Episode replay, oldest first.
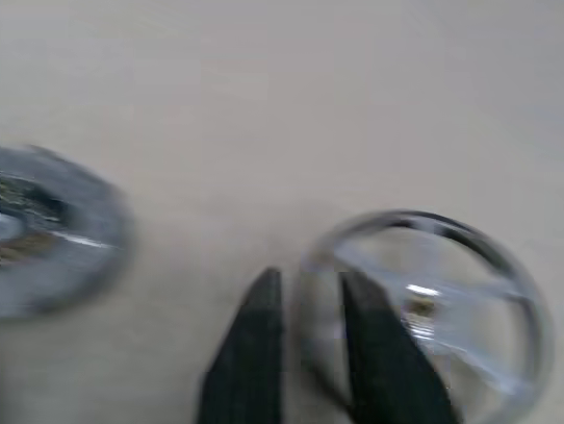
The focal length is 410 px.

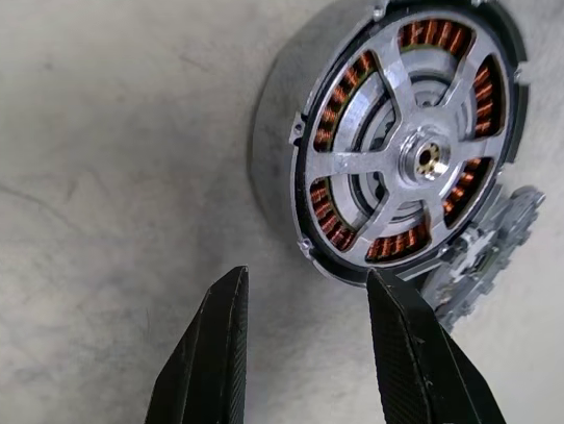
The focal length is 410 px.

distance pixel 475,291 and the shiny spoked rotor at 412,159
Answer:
9 cm
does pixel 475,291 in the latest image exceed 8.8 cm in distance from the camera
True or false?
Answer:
true
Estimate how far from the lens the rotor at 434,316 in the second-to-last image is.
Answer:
10 cm
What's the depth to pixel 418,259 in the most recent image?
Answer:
15 cm
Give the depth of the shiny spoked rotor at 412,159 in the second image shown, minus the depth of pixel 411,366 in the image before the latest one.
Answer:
4 cm
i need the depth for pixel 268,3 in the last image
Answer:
10 cm
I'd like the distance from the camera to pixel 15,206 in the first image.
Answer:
12 cm
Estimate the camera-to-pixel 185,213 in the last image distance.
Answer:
11 cm
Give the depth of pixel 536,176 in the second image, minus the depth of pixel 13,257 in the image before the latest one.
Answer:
9 cm
